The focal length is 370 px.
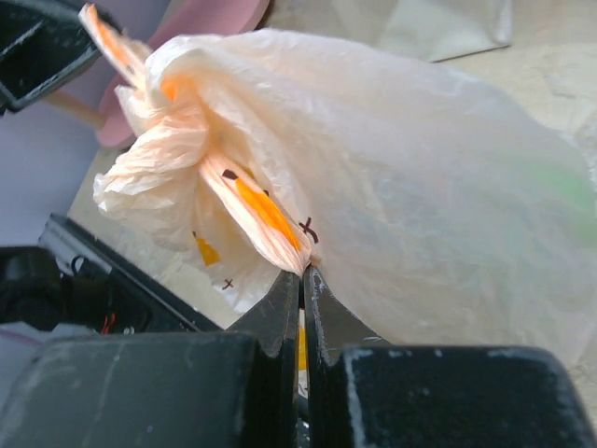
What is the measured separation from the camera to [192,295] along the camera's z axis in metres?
0.443

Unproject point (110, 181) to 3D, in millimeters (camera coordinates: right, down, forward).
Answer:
(-76, -19, 141)

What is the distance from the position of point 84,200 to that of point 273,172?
0.649m

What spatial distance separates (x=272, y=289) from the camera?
0.377 feet

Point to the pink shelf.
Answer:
(229,10)

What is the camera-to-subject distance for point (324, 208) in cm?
15.1

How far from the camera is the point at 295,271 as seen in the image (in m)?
0.131

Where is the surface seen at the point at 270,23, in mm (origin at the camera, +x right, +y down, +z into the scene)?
(-51, -290, 514)

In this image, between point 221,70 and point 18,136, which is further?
point 18,136

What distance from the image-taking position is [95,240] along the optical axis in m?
0.596

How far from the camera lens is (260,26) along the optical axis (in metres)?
0.523

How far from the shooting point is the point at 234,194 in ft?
0.448

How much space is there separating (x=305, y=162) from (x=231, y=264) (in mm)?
67

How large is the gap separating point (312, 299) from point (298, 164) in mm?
63

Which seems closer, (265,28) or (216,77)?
(216,77)

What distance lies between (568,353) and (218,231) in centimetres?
23.0

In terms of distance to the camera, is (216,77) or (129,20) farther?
(129,20)

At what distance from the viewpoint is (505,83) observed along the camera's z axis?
317mm
